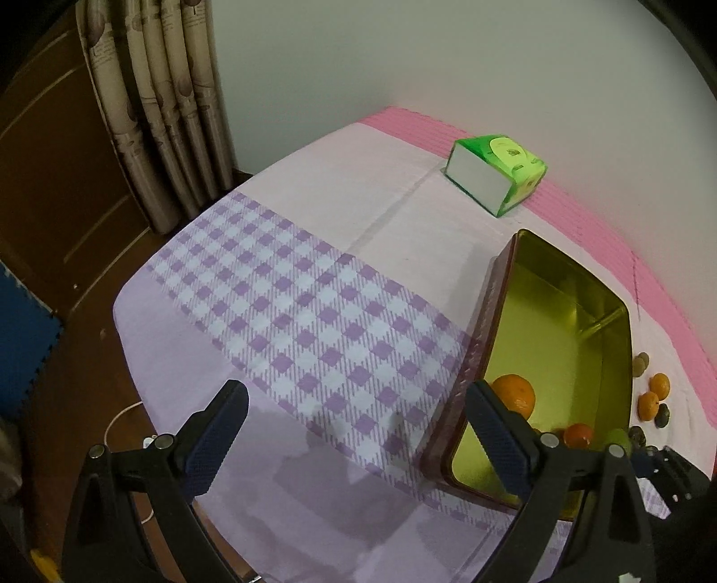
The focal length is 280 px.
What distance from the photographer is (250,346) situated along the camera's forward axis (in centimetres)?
20.2

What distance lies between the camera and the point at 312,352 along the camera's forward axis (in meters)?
0.204

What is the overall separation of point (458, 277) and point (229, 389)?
0.220m

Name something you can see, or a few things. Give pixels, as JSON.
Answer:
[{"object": "plain pale wall", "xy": [403, 54]}]

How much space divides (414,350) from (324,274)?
0.100m

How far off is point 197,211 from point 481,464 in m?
1.150

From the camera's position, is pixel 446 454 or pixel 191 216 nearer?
pixel 446 454

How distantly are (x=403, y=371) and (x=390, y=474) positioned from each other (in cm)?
7.7

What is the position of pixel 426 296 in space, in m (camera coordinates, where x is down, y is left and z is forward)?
(-0.009, -0.060, 0.234)

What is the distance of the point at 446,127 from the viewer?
420 mm

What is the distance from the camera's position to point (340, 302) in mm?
225

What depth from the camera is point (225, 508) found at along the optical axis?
0.457 feet

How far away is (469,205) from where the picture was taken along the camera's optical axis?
305 millimetres

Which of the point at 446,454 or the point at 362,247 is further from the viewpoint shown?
the point at 362,247

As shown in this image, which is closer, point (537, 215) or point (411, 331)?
point (411, 331)

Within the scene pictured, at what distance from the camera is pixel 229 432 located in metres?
0.086

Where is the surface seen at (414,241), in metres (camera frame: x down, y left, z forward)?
(-0.064, -0.056, 0.264)

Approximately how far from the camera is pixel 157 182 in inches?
27.69
